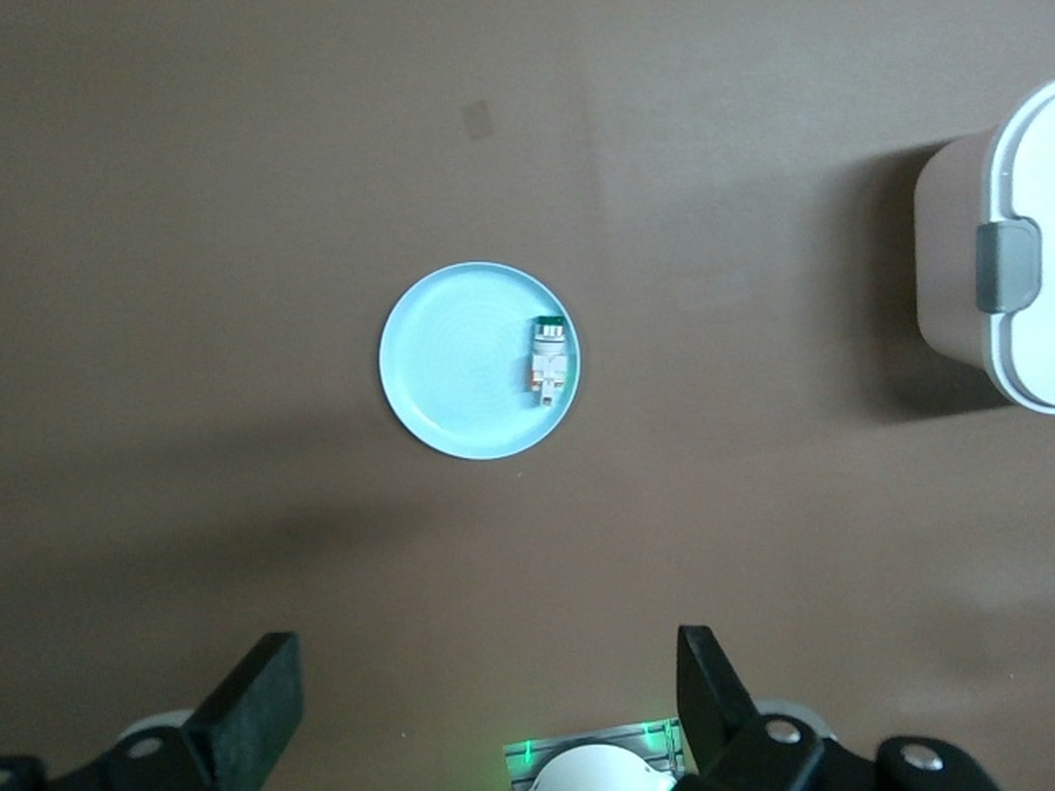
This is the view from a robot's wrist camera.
Edge to edge, the blue plate spans 186 mm.
The estimated depth of the blue plate from the camera is 600 mm.
The segment joining the grey clip seen at x=1009, y=243 and the blue plate seen at x=455, y=338 has a length of 438 mm.
Along the camera's viewing axis, the grey clip is 440 mm out.
